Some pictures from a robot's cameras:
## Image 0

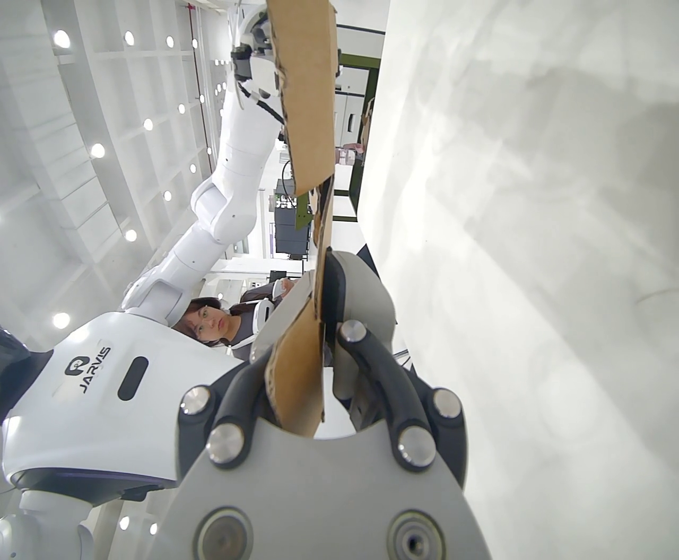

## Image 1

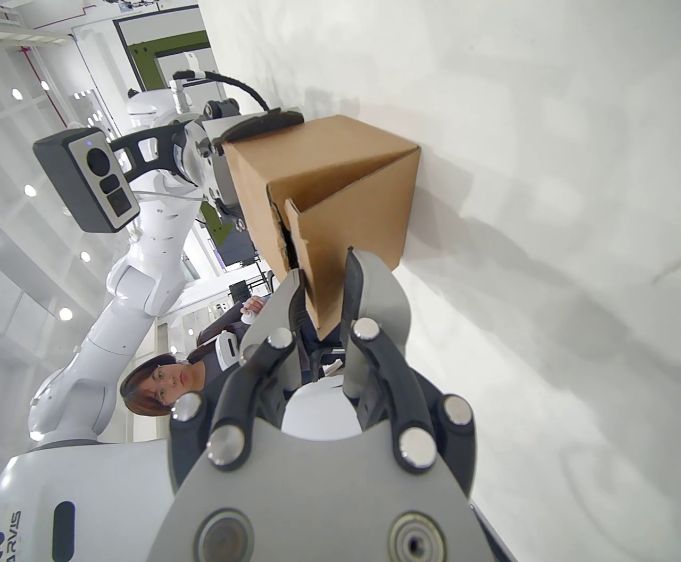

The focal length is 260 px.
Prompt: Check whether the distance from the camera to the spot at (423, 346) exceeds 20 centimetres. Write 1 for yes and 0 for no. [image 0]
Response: 1

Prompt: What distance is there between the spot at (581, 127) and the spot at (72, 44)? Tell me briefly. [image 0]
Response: Taking depth into account, the spot at (581, 127) and the spot at (72, 44) are 623.3 centimetres apart.

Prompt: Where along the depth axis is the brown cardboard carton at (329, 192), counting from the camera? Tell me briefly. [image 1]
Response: Measured from the camera, the brown cardboard carton at (329, 192) is 11.0 centimetres away.

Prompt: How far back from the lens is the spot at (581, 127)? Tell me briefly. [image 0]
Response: Looking through the camera, the spot at (581, 127) is about 15.4 centimetres away.

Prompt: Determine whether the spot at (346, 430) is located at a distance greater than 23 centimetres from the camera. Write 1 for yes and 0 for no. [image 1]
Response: 1

